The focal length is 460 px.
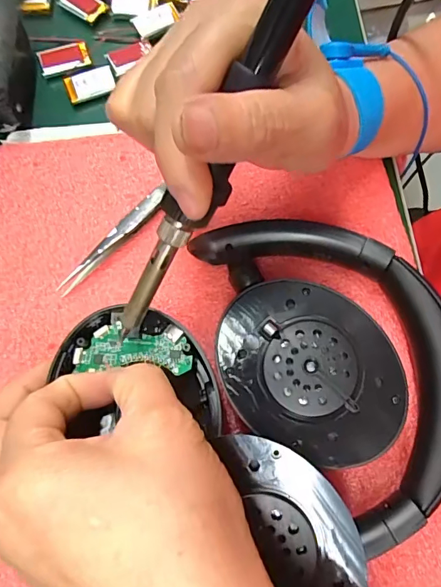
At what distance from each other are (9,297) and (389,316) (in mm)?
198

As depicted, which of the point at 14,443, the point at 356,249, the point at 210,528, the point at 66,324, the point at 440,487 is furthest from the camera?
the point at 66,324

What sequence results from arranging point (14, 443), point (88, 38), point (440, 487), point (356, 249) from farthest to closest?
point (88, 38), point (356, 249), point (440, 487), point (14, 443)

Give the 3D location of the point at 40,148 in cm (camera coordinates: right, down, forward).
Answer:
(-10.4, -8.6, 28.0)

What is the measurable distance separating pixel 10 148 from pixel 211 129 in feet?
0.638

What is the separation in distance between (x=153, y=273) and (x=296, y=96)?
0.280ft

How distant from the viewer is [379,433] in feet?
0.623

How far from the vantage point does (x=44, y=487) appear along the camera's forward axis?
0.467 feet

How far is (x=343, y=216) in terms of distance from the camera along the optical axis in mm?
253

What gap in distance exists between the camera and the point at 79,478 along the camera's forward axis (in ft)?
0.471

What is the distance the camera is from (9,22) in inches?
11.12

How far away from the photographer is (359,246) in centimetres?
21.9

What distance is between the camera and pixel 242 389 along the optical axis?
204mm

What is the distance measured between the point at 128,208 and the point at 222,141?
0.140 m

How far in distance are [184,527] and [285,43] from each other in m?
0.151

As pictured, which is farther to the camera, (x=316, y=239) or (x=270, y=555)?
(x=316, y=239)

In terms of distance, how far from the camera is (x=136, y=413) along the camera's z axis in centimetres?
16.3

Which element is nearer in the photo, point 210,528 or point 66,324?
point 210,528

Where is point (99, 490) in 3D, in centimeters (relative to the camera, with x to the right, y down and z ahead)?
(-3.5, 5.8, 14.1)

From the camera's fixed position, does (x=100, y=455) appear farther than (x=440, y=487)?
No

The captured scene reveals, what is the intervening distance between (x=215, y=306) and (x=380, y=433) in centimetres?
10.2

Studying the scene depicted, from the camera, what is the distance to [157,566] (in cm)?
13.2

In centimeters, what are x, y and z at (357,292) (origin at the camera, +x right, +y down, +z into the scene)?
(7.4, 0.0, 23.8)
